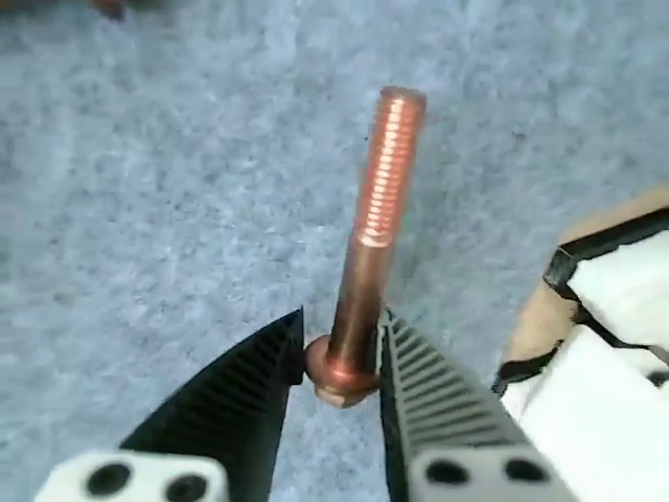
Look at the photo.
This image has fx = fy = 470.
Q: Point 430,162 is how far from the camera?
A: 4.9 inches
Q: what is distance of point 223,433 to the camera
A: 3.3 inches
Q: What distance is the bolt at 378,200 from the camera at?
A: 3.9 inches
